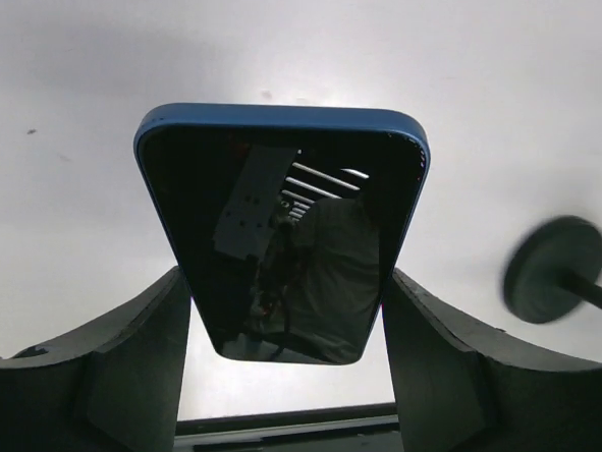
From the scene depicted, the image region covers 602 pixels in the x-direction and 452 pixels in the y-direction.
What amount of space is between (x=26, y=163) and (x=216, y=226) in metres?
0.183

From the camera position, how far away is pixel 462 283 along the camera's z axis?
1.166ft

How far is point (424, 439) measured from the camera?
0.094 meters

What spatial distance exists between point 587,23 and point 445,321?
1.027 ft

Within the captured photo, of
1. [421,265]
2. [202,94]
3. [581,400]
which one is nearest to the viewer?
[581,400]

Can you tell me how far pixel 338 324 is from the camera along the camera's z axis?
14.8cm

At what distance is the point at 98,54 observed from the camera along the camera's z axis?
217 mm

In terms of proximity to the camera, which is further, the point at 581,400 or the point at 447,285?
the point at 447,285

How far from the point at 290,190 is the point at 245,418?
0.312 meters

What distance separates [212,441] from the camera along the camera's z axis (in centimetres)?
34.9

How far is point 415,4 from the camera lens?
0.253 metres

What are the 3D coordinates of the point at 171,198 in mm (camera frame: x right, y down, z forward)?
(-33, -7, 101)

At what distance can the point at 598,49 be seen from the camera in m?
0.302

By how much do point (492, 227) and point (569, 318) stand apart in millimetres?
169

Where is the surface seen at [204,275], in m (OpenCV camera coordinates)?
(-0.031, 0.016, 0.126)

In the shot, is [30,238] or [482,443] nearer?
[482,443]

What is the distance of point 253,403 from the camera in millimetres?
344

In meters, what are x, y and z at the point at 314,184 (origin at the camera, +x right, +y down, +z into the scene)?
(0.003, -0.010, 0.097)

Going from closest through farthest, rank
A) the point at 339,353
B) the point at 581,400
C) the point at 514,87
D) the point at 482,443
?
1. the point at 581,400
2. the point at 482,443
3. the point at 339,353
4. the point at 514,87

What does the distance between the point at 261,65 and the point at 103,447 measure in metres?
0.219

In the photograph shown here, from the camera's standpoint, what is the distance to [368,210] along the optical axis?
0.104 meters

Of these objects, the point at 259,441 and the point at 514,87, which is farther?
the point at 259,441

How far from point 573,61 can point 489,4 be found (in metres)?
0.089
